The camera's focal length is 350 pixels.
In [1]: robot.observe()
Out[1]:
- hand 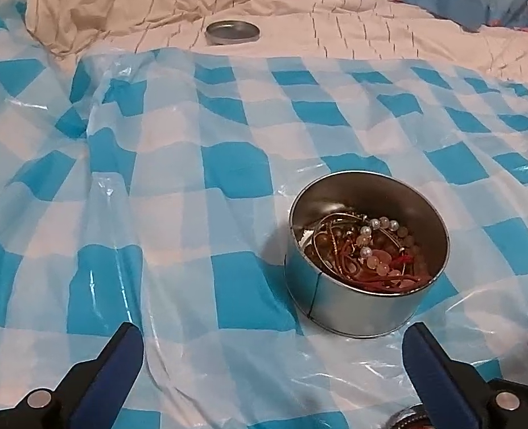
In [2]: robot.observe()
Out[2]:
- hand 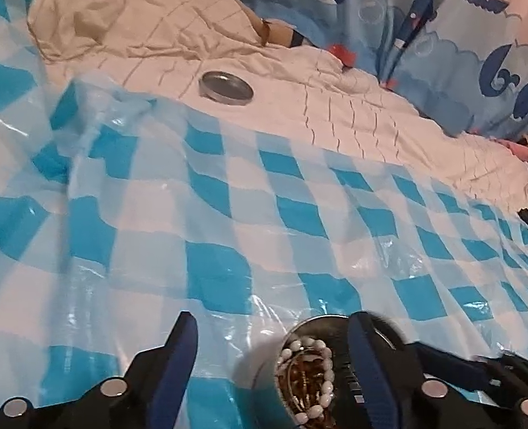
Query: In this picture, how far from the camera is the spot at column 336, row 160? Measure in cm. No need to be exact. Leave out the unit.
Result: 55
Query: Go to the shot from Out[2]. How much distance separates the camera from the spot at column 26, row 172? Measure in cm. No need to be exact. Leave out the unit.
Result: 26
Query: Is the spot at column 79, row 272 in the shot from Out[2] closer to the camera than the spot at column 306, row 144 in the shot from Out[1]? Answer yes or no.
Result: yes
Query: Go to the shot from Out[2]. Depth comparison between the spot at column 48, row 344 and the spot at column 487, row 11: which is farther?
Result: spot at column 487, row 11
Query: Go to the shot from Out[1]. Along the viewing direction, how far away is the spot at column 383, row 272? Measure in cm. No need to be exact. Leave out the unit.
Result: 20
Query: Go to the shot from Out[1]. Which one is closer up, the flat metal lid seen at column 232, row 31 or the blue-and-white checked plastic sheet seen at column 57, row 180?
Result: blue-and-white checked plastic sheet
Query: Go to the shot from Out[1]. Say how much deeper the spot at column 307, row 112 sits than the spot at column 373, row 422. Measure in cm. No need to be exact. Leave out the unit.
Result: 22
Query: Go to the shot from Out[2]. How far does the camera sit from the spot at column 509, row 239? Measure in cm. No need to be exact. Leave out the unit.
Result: 63
